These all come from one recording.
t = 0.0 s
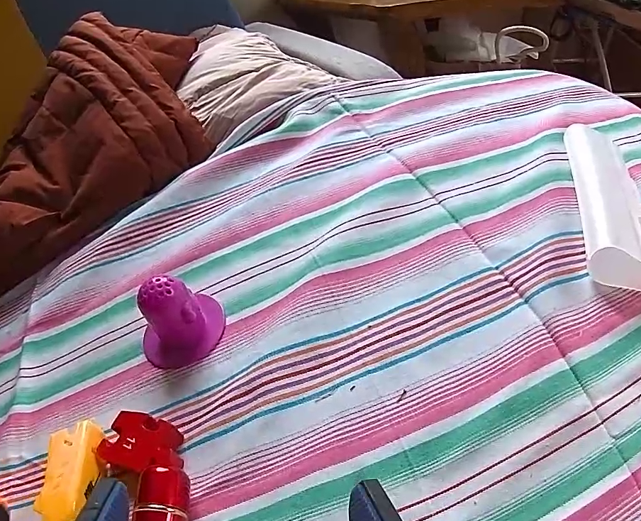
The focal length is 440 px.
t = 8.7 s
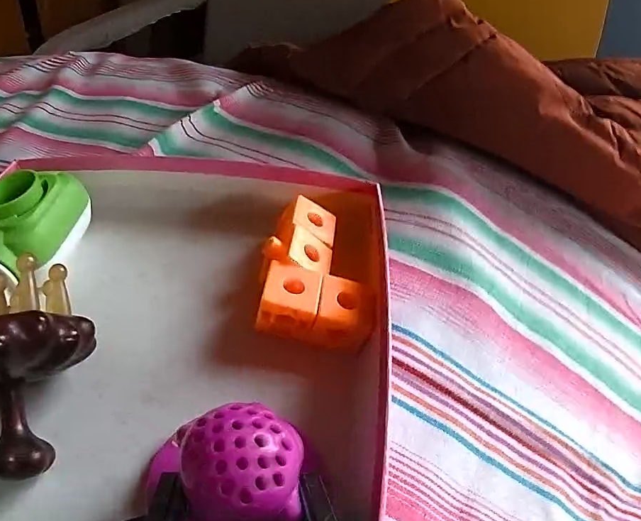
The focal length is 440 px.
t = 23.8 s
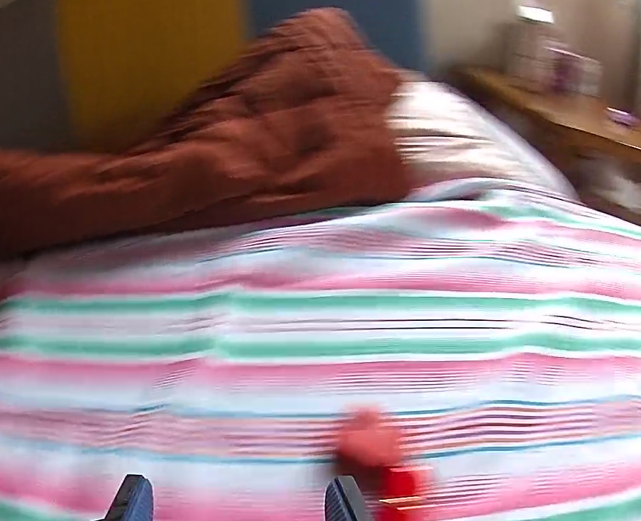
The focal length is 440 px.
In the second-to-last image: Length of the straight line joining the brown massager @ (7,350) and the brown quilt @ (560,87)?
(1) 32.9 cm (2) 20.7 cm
1
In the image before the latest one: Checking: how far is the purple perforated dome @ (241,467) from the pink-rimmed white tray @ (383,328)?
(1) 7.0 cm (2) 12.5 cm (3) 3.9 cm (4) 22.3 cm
1
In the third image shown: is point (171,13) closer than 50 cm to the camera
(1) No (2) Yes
1
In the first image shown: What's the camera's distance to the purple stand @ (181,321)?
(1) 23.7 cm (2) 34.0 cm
1
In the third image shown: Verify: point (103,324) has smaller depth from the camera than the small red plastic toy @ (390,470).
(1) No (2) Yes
1
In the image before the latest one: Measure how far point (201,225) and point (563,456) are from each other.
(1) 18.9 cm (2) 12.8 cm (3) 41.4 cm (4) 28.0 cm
1
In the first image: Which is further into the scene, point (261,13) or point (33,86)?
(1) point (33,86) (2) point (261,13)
2
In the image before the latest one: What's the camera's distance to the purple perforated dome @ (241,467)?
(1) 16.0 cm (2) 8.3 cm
2
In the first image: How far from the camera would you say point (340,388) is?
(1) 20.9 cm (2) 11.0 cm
1
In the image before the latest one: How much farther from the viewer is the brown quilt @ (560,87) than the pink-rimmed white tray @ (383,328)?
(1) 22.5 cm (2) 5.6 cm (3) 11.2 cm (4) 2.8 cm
3
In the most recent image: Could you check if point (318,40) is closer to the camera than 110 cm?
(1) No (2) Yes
2
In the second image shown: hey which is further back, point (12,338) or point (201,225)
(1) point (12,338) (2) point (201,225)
2
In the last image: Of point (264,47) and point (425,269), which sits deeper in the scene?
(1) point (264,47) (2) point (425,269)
1
